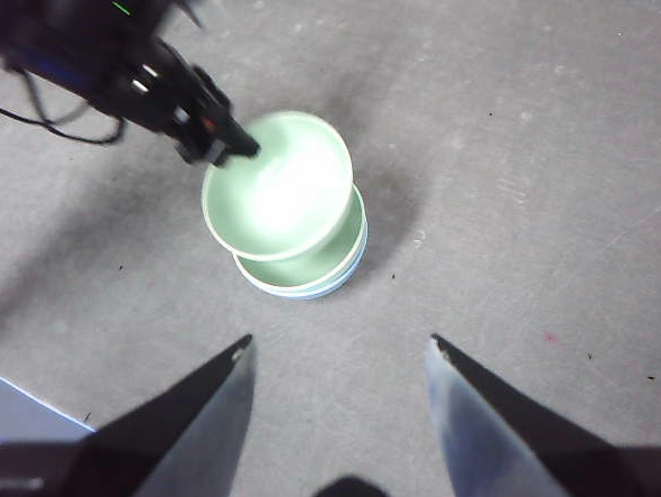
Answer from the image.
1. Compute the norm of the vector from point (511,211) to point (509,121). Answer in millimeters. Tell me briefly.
It comes to 120 mm.
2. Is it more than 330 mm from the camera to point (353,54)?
Yes.
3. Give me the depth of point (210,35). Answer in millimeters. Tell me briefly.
Point (210,35) sits about 712 mm away.
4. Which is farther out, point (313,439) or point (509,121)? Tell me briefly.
Point (509,121) is deeper.
